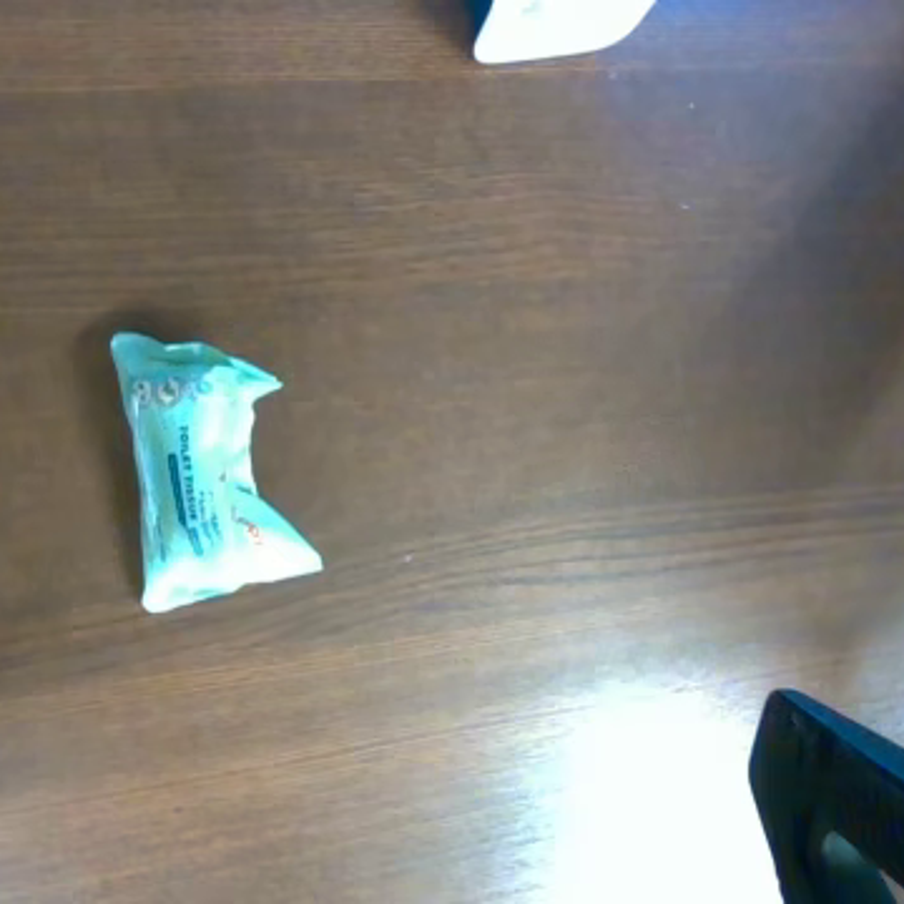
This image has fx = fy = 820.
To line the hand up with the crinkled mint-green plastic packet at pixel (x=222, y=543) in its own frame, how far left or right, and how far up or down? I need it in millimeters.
Left by 58 millimeters; down by 119 millimeters.
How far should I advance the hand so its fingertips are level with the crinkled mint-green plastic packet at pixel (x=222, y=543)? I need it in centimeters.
23.1 centimeters.
